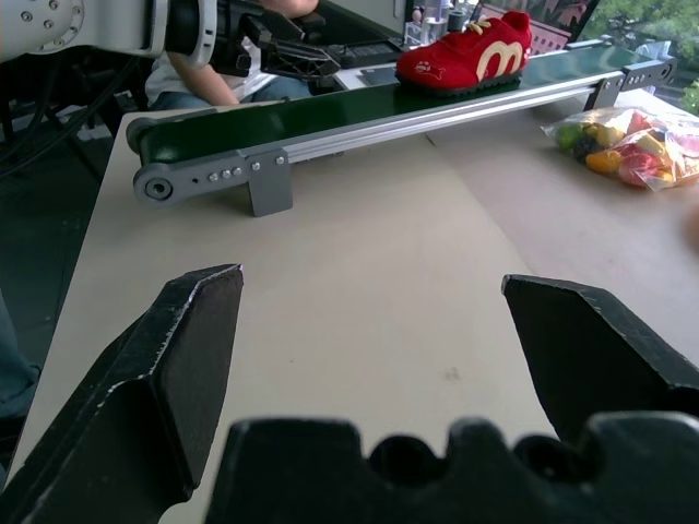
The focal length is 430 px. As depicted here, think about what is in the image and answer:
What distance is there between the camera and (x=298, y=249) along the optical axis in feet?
1.28

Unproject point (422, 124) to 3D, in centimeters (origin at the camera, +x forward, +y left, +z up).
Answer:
(44.3, -7.8, 14.0)

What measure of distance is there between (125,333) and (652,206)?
1.694 feet

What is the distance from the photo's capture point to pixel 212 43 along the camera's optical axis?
36.7 centimetres

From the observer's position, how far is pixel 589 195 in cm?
45.6

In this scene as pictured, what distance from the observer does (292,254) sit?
384 mm

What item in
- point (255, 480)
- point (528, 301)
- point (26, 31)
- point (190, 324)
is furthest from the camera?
point (26, 31)

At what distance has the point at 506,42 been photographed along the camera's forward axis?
46.7cm

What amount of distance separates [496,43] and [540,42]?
398mm

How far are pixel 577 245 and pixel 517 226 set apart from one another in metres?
0.06

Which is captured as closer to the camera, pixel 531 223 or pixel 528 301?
pixel 528 301

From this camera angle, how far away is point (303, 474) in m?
0.04

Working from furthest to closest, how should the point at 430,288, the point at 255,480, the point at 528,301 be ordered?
the point at 430,288 > the point at 528,301 > the point at 255,480

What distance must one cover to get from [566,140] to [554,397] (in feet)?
1.67

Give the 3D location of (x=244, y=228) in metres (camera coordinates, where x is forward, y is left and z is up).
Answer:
(0.408, 0.096, 0.031)

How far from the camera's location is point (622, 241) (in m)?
0.40

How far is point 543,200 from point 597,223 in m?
0.06

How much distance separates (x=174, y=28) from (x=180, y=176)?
4.72 inches

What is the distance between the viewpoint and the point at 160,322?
0.07m

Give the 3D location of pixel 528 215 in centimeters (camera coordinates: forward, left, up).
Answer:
(43.0, -18.2, 4.6)

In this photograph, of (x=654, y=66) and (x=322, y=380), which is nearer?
(x=322, y=380)

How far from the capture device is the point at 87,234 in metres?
0.40

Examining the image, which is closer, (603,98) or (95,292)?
(95,292)
